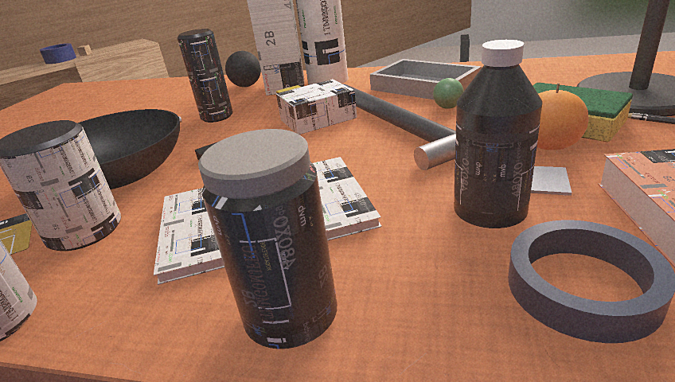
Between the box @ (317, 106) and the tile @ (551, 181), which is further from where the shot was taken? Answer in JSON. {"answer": "box"}
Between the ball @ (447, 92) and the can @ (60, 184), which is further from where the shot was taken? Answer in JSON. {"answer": "ball"}
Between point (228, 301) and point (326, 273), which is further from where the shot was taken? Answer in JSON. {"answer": "point (228, 301)"}
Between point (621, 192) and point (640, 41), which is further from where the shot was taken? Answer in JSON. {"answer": "point (640, 41)"}
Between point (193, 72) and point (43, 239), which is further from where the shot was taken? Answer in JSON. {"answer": "point (193, 72)"}
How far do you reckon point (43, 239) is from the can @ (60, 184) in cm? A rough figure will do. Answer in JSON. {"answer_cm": 7}
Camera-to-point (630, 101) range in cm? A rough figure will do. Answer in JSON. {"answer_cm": 52}
